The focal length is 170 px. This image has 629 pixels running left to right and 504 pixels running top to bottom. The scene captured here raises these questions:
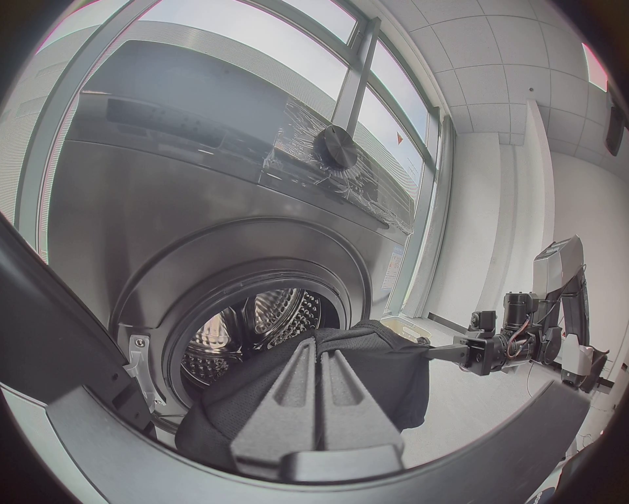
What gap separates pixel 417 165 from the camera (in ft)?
5.566

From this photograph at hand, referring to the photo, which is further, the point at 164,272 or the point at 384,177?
the point at 384,177

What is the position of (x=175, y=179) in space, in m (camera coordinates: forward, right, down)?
(0.116, -0.121, -0.064)

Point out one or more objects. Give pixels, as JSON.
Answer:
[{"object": "garment", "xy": [367, 368]}]

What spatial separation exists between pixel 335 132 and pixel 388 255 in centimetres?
26.4

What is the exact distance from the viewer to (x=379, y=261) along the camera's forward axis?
33.3 cm

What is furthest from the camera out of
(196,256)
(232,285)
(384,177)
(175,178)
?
(384,177)

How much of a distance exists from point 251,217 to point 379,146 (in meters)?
1.441

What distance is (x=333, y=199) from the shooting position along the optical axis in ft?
0.722

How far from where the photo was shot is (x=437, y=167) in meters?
1.807

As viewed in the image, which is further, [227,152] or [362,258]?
[362,258]

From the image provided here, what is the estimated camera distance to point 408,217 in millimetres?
367

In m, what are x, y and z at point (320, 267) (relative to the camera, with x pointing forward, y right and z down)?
(0.255, 0.010, 0.024)

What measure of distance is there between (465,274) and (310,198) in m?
2.481

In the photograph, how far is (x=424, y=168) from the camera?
176.1 cm

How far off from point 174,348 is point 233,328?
1.266 feet

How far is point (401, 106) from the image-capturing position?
3.900 ft

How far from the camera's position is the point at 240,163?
0.477ft
